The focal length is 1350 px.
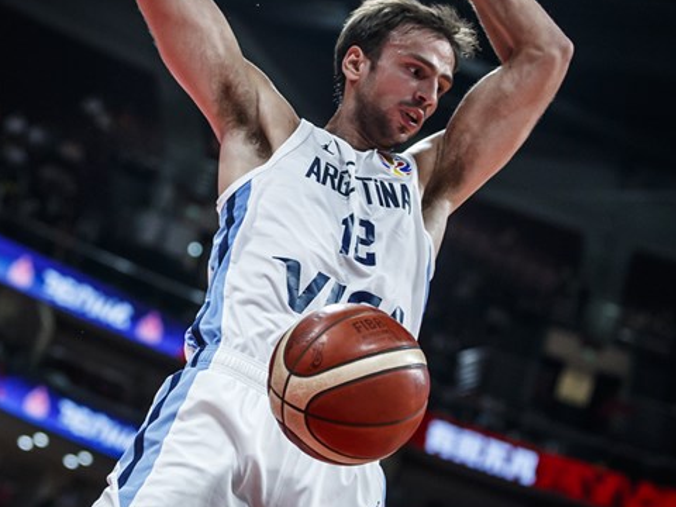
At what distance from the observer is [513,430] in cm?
2155

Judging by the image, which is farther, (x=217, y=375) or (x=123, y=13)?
(x=123, y=13)

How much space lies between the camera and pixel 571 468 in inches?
835

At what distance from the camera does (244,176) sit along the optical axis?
3.35 metres

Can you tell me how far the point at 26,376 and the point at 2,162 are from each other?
4.01 meters

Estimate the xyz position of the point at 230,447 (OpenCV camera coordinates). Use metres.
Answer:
(-0.23, 0.42, 2.93)

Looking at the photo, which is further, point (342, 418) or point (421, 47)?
point (421, 47)

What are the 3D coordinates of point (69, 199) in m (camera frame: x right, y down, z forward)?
(-4.40, -0.89, 21.94)

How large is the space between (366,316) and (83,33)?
2208 cm

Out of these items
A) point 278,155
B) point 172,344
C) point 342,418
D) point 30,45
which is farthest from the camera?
point 30,45

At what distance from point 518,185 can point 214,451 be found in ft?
77.9

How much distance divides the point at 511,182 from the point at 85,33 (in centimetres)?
858

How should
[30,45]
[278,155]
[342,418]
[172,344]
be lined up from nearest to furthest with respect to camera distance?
[342,418] < [278,155] < [172,344] < [30,45]

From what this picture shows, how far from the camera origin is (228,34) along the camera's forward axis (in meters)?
3.38

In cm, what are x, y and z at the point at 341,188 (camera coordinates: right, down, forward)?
(1, -16, 340)

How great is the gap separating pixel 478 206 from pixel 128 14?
7445 millimetres

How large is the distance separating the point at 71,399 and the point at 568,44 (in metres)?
16.4

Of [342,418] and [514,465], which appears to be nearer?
[342,418]

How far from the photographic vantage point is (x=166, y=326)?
2011 centimetres

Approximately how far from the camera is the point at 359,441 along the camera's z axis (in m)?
2.89

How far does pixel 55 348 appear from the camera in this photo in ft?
72.2

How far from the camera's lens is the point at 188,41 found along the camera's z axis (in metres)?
3.36

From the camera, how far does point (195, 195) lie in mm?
23322
